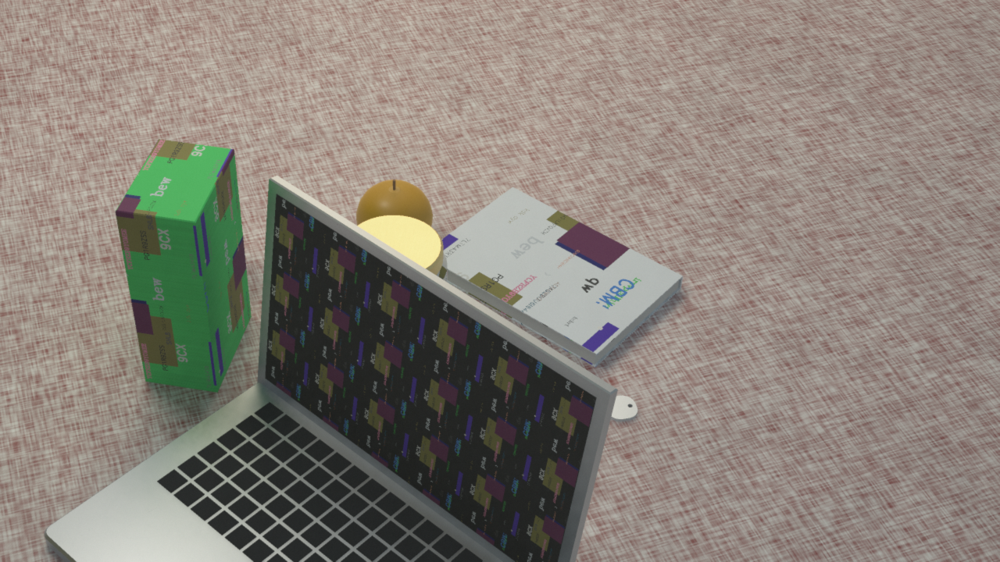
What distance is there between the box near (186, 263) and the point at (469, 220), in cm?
32
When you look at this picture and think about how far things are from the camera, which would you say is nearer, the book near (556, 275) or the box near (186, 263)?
box
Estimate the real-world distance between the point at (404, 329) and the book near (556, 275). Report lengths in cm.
28
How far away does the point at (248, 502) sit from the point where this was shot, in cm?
103
